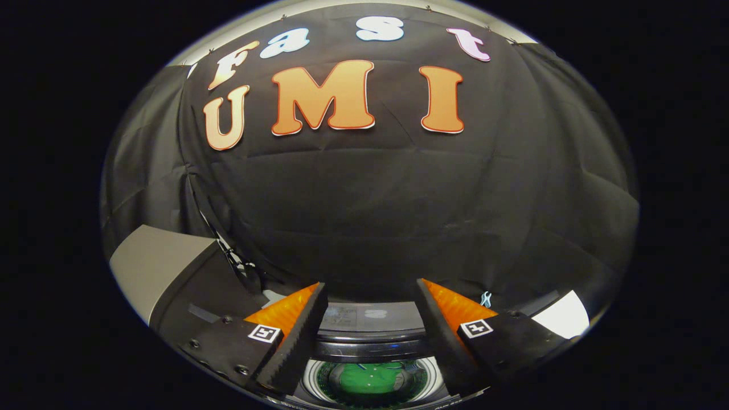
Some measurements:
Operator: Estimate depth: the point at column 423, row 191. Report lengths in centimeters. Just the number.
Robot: 66.7
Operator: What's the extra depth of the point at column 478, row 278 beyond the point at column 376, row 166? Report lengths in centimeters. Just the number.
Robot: 26.5
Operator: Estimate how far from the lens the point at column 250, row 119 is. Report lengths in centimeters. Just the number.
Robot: 55.0
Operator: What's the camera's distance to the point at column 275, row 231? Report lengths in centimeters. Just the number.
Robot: 83.1
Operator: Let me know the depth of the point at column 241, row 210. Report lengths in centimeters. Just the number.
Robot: 79.2
